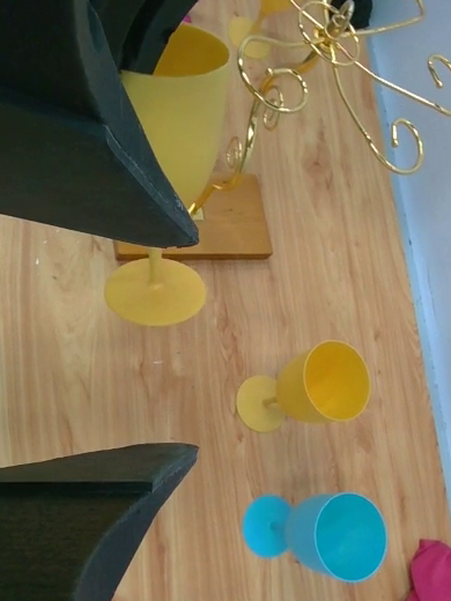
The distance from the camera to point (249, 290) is 67.9cm.
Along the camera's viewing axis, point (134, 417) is 56.2cm out.
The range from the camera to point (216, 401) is 60.8cm.
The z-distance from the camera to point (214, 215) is 67.2cm.
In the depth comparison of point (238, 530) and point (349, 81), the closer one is point (238, 530).
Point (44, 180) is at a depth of 10.1cm.
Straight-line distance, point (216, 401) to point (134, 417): 10.4cm.
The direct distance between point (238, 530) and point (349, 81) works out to 76.0cm.
